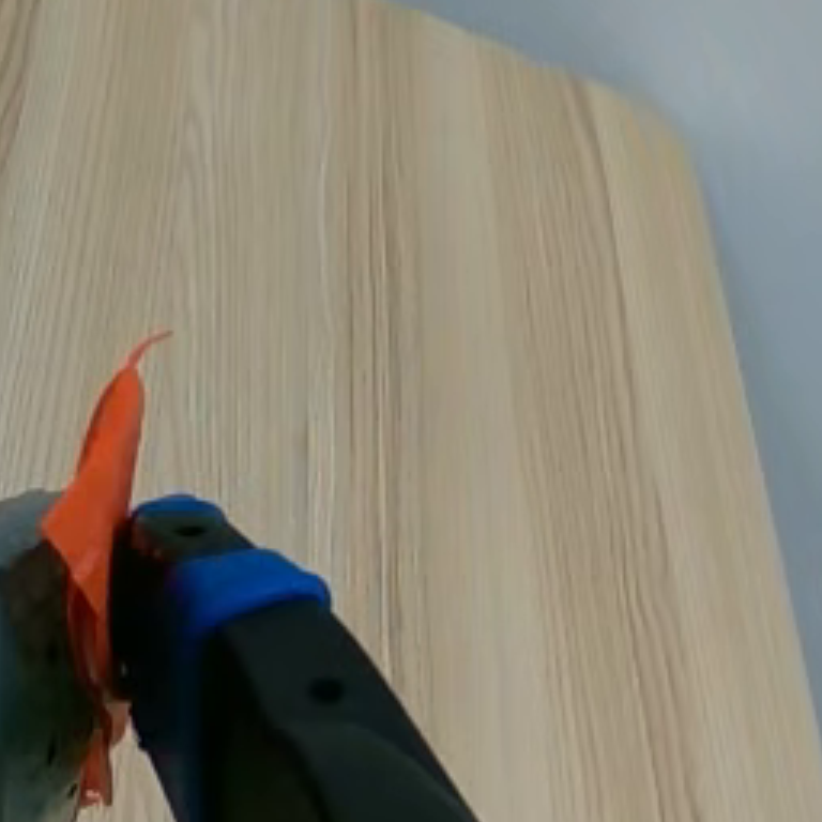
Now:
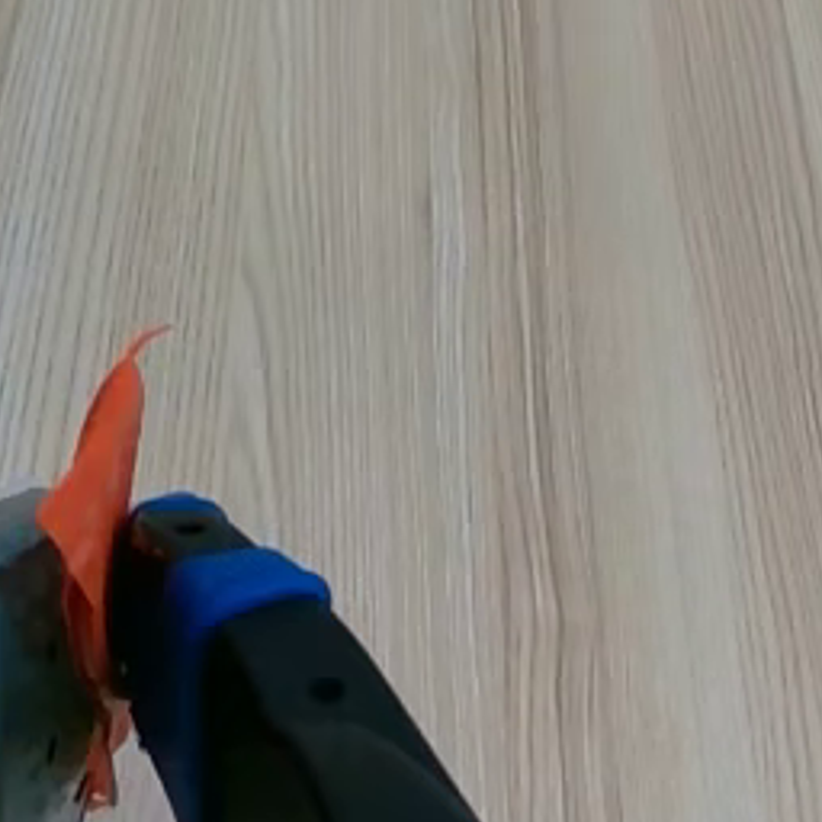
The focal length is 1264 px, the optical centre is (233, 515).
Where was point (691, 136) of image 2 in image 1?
[529, 364]
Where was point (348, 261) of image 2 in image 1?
[240, 495]
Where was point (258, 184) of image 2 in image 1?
[170, 439]
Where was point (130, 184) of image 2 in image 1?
[70, 448]
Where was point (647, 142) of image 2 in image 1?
[490, 373]
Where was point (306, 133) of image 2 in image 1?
[209, 393]
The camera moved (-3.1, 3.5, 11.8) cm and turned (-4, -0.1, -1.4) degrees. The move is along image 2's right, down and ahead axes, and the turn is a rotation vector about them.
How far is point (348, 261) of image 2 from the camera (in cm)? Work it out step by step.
In image 1: (240, 495)
Lens distortion: small
With the camera's turn undone = (240, 495) rotated by (4, 0.1, 1.4) degrees = (244, 407)
Parallax in y = 407 - 261 = 146 px
Pixels from centre = 407 - 515 = -108 px
Depth = (focal length * move down - pixels from centre * move ahead) / parallax = (1264 * 3.5 - (-108) * 11.8) / 146 = (4424 - (-1274.4)) / 146 = 5698.4 / 146 = 39.0 cm
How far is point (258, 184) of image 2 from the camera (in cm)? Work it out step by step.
In image 1: (170, 439)
Lens distortion: small
With the camera's turn undone = (170, 439) rotated by (4, 0.1, 1.4) degrees = (175, 348)
Parallax in y = 348 - 184 = 164 px
Pixels from centre = 348 - 515 = -167 px
Depth = (focal length * move down - pixels from centre * move ahead) / parallax = (1264 * 3.5 - (-167) * 11.8) / 164 = (4424 - (-1970.6)) / 164 = 6394.6 / 164 = 39.0 cm
